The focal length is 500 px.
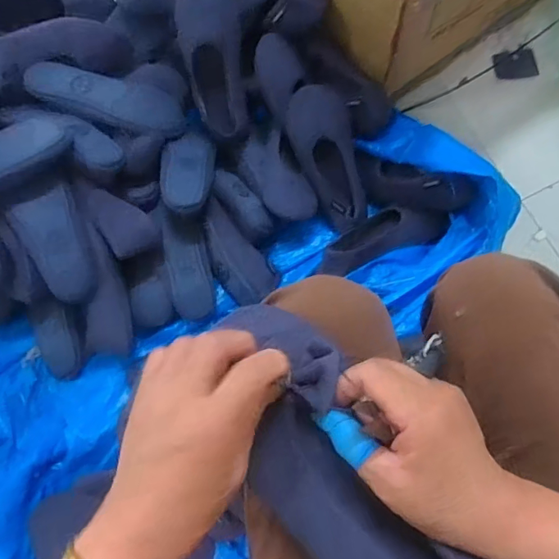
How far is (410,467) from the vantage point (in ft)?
0.913

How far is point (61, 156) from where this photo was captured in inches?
29.04

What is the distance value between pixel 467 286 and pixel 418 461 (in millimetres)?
182

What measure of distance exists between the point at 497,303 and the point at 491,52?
77.3 cm

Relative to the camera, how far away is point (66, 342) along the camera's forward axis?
2.812 ft

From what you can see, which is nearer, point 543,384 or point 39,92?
point 543,384

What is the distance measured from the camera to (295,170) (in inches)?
34.79

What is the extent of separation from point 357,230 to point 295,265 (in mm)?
129

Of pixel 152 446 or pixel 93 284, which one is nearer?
pixel 152 446

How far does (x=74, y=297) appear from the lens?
2.608 ft

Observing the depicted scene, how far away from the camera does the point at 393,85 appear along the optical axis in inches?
35.73

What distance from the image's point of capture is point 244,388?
0.901 ft

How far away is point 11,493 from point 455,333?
0.708 m

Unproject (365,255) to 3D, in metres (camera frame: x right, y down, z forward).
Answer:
(0.152, -0.043, 0.881)

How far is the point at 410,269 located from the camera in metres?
0.777

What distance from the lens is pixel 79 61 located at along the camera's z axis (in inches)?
32.23

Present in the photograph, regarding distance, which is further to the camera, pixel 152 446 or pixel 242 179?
pixel 242 179

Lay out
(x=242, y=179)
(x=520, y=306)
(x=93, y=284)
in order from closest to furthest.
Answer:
(x=520, y=306) → (x=93, y=284) → (x=242, y=179)

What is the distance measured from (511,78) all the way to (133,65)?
72.2cm

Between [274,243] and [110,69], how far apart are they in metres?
0.407

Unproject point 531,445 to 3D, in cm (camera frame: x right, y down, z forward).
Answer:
(18.1, 11.9, 35.7)

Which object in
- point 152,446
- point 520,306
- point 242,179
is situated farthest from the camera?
point 242,179

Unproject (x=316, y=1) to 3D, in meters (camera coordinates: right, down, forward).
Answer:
(0.060, -0.446, 0.797)
